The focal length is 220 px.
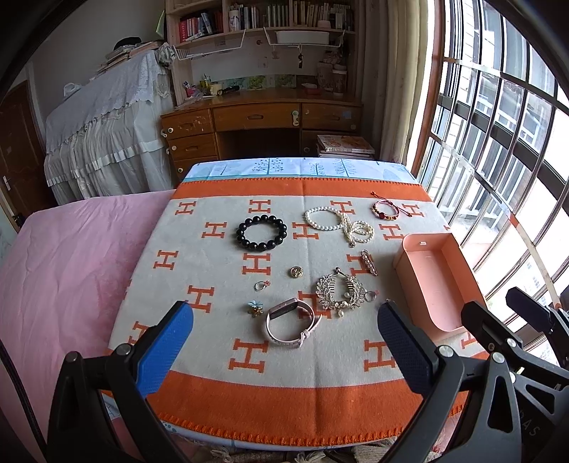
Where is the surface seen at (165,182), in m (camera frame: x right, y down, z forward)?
(-0.826, -0.416, 1.346)

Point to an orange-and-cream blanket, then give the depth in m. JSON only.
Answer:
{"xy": [221, 357], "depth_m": 0.252}

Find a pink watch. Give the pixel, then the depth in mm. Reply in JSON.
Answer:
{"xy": [289, 321], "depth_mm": 286}

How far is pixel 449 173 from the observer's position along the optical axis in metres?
0.673

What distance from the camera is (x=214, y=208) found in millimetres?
460

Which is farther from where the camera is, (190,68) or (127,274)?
(190,68)

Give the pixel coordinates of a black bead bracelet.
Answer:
(261, 233)

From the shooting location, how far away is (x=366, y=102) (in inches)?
38.41

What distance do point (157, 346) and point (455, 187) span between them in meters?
1.021

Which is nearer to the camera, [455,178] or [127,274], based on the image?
[127,274]

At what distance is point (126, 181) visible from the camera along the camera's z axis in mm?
1231

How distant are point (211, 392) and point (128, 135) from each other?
1453 mm

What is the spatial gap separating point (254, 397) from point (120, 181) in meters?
1.662

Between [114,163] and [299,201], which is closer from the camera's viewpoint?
[299,201]

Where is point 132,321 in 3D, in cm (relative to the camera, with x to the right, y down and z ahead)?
(-24.6, 13.0, 27.8)

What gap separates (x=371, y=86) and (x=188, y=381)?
4.383 feet

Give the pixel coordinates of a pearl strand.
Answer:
(338, 225)

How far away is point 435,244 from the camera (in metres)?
0.340

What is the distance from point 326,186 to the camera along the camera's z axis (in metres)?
0.501

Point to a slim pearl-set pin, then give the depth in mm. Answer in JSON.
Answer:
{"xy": [369, 263], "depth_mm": 342}

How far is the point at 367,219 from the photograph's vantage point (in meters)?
0.420

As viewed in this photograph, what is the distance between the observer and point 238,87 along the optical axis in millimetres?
1317

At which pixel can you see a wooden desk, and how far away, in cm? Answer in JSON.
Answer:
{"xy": [262, 121], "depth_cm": 108.1}
